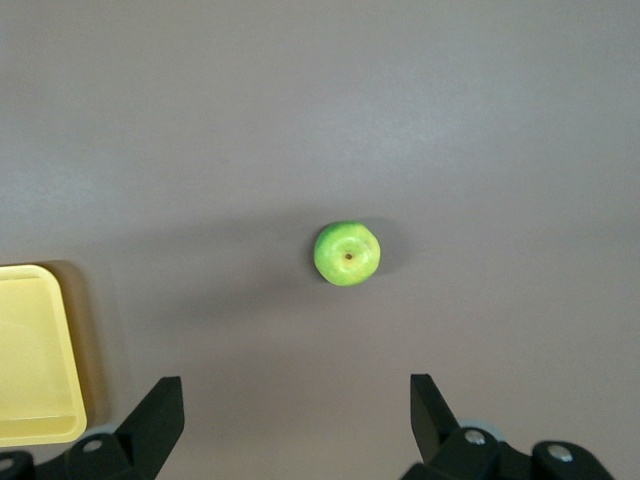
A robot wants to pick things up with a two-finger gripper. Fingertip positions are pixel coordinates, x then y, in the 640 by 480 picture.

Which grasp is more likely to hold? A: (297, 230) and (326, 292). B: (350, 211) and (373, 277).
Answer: B

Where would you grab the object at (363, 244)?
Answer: [[310, 254], [382, 247]]

